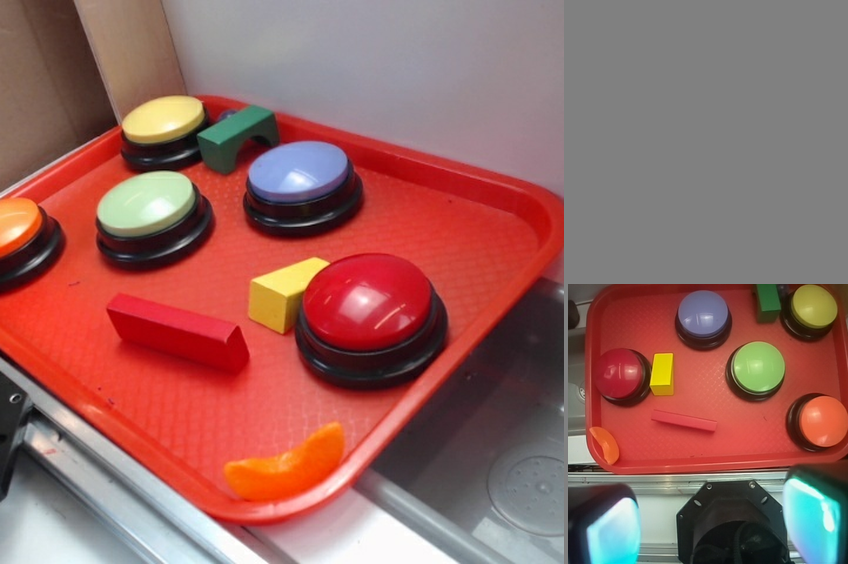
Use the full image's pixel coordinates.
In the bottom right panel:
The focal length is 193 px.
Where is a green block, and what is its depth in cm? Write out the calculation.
Position in the image: (768, 302)
Edge pixels: (757, 304), (779, 301)
Size in pixels = sqrt((779 - 757)**2 + (304 - 301)**2) = 22 px
Real size ~ 3.3 cm
Distance = focal length * real size / size in pixels = 193 * 3.3 / 22 = 28.9 cm
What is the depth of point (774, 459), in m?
0.275
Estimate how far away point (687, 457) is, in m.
0.287
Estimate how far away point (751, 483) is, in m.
0.259
